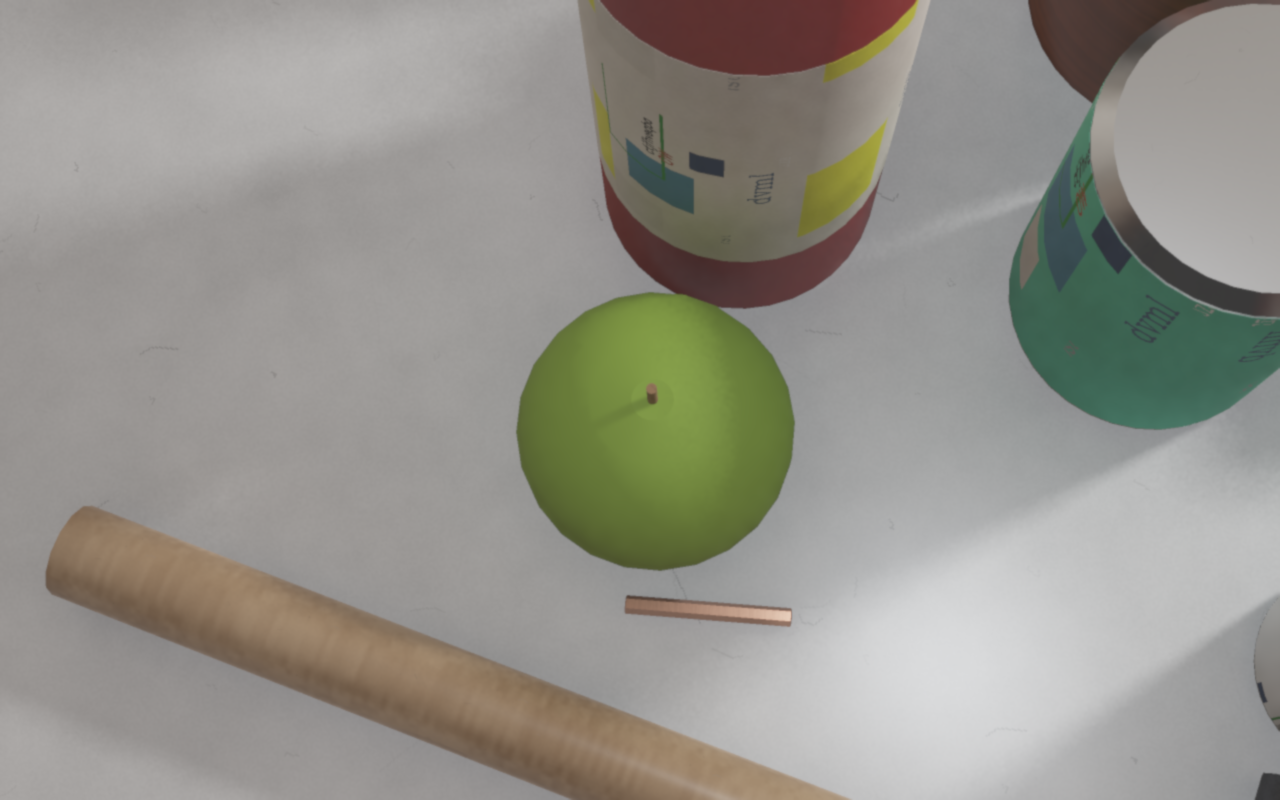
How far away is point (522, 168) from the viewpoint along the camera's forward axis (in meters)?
0.493

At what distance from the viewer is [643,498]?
409 millimetres

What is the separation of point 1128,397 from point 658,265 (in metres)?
0.126

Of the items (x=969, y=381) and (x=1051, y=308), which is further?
(x=969, y=381)

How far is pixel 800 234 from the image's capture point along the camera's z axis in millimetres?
429

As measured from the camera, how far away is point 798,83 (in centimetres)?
34.0

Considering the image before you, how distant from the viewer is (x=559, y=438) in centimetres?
41.4

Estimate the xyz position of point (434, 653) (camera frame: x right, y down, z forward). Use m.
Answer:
(-0.052, 0.064, 0.438)

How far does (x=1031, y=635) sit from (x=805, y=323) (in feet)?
0.337

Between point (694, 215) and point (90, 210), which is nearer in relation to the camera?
point (694, 215)

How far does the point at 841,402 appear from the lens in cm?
47.3

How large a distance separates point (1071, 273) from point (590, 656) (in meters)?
0.158

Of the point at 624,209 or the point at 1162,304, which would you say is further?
the point at 624,209

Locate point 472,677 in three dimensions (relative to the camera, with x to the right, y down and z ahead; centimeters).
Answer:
(-4.2, 6.9, 43.4)

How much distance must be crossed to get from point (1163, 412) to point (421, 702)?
0.661ft

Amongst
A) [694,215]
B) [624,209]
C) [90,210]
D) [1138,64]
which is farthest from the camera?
[90,210]

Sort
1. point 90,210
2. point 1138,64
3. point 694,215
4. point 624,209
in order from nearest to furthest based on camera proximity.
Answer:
point 1138,64, point 694,215, point 624,209, point 90,210

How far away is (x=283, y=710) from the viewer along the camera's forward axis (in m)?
0.457

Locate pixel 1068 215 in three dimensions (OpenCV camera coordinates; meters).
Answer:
(0.098, -0.042, 0.400)

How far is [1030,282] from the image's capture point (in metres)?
0.446

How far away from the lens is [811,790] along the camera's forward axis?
42.9cm

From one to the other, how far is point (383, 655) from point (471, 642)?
1.26 inches

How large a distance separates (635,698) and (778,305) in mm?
114
